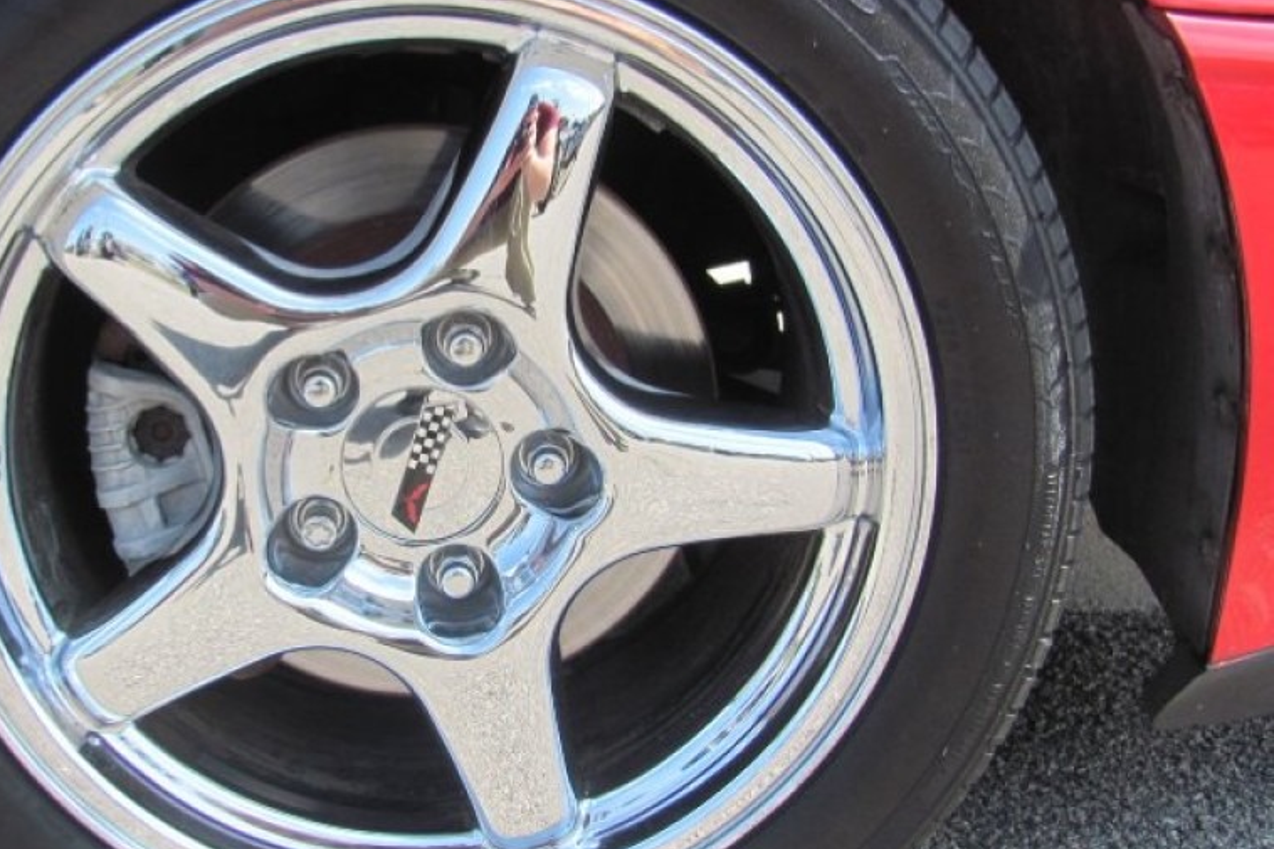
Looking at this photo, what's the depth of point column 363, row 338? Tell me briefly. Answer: Point column 363, row 338 is at a depth of 120.5 centimetres.
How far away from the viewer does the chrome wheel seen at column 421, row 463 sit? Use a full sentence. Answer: Looking through the camera, the chrome wheel seen at column 421, row 463 is about 122.9 centimetres away.
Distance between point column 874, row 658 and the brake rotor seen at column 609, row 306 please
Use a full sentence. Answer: The vector from point column 874, row 658 to the brake rotor seen at column 609, row 306 has a length of 22.9 centimetres.
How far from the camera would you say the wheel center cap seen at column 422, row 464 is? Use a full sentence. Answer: Measured from the camera, the wheel center cap seen at column 422, row 464 is 122.9 centimetres away.
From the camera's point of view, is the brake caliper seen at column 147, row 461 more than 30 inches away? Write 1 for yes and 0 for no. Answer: 1
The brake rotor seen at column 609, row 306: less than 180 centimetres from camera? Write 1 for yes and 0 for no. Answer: 1
